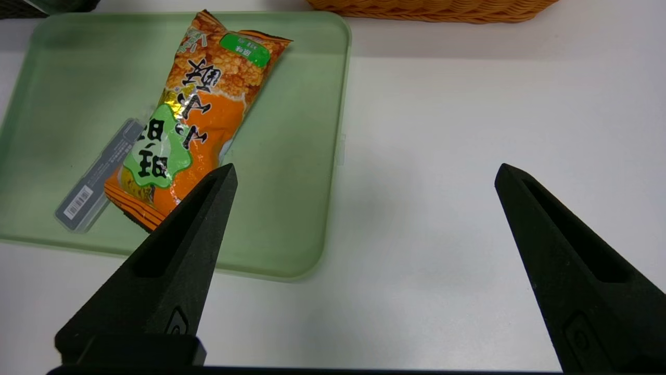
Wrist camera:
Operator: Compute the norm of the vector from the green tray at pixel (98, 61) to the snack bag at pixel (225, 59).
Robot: 8in
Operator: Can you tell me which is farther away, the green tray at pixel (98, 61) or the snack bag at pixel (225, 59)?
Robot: The green tray
